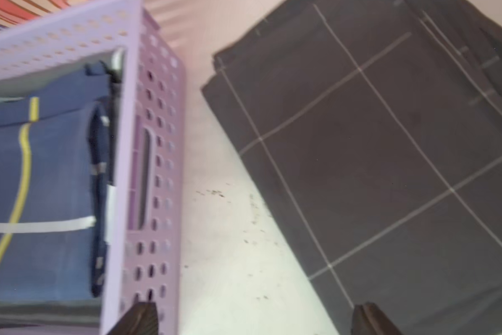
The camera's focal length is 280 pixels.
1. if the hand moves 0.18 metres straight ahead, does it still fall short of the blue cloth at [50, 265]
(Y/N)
N
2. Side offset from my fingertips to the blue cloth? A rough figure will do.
0.16 metres to the left
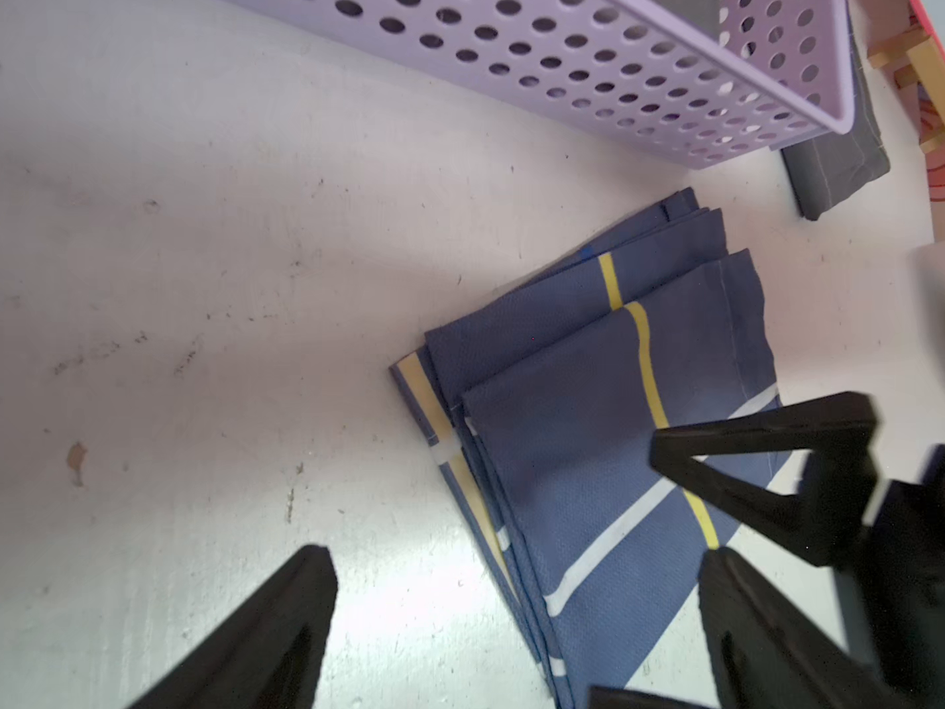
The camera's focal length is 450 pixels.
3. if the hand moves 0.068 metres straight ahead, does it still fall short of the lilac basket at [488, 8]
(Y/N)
Y
